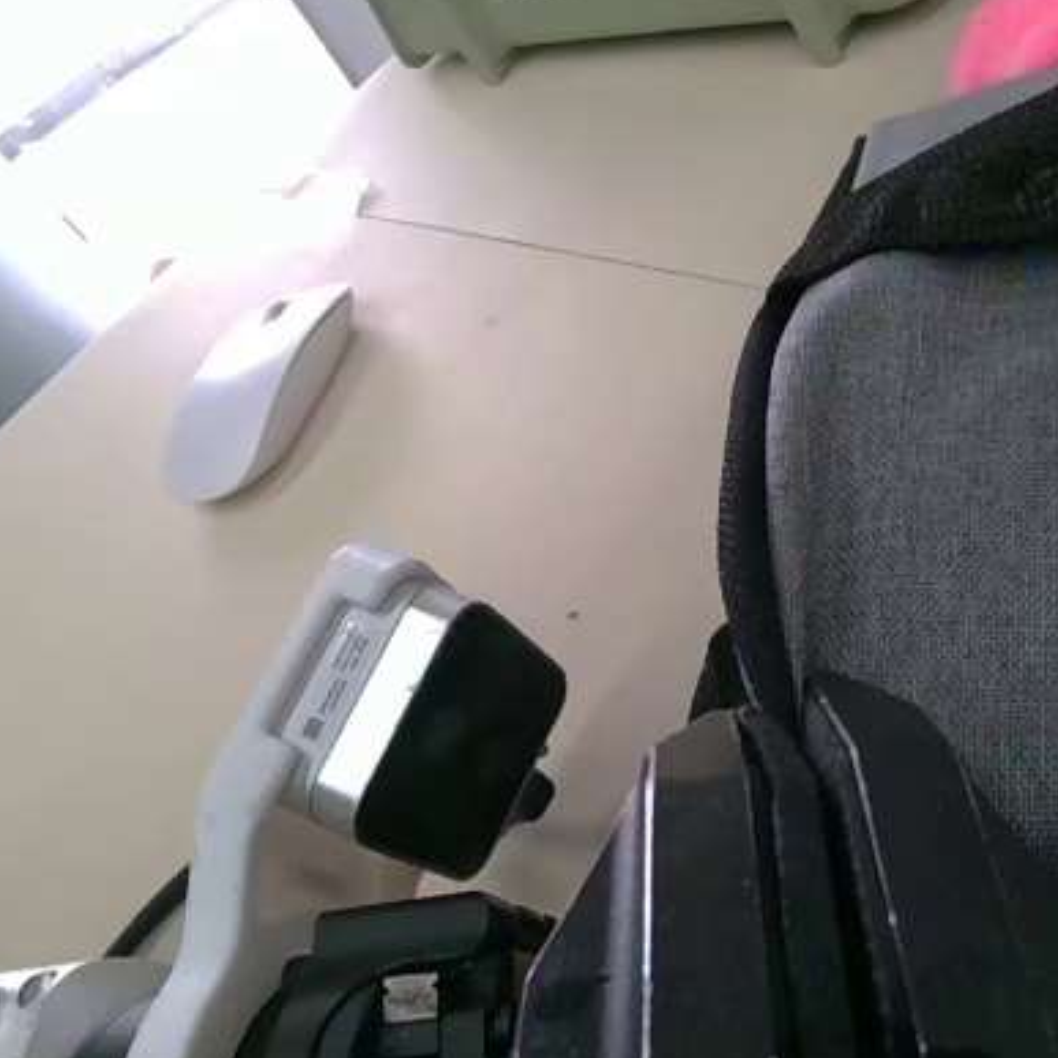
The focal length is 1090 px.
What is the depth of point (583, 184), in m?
0.42
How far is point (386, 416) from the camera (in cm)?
38.5
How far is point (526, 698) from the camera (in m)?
0.18
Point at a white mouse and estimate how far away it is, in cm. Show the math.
Position in the image: (258, 384)
Endpoints: (186, 500), (319, 287)
Size in the image = √((319 − 186)² + (500 − 287)²) = 251 px
Actual size ≈ 10.0 cm
Depth = focal length × actual size ÷ size in the image = 1090 × 10.0 ÷ 251 = 43.4 cm
